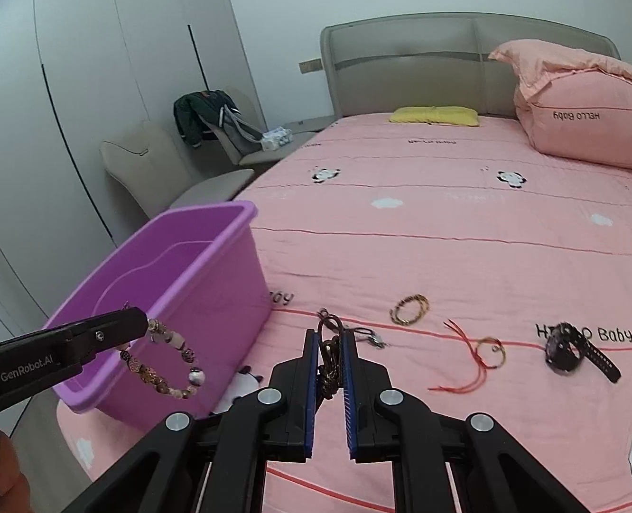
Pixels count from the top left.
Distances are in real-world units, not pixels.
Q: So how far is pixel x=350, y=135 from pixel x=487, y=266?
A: about 104.2 cm
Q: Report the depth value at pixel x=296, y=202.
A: about 81.8 cm
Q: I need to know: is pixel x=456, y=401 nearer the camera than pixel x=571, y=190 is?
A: yes
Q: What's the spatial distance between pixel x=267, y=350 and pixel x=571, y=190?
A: about 89.1 cm
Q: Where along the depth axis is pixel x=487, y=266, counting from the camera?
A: about 45.2 cm
